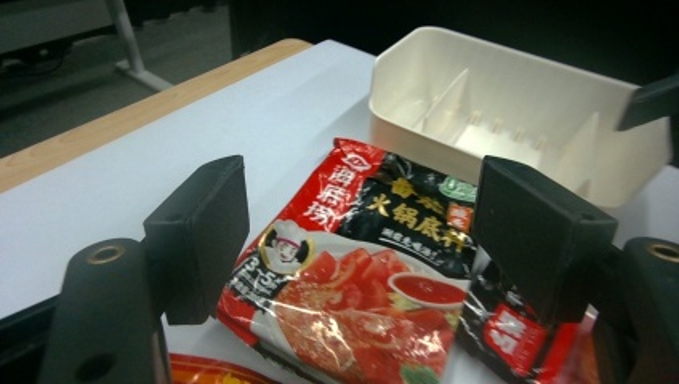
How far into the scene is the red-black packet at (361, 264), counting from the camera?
The distance between the lens and the red-black packet at (361, 264) is 23.8 centimeters.
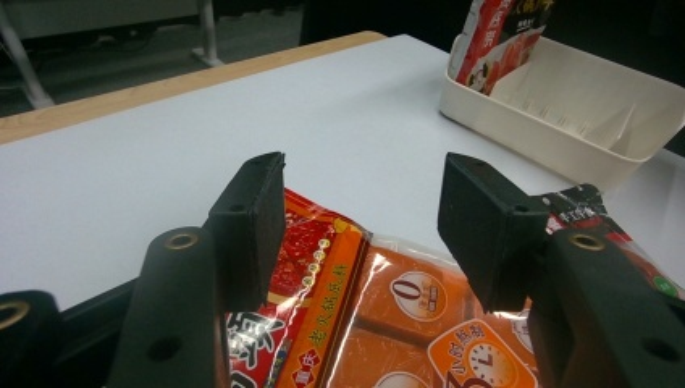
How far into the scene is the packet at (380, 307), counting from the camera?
The distance between the lens and the packet at (380, 307) is 21.8 centimeters.
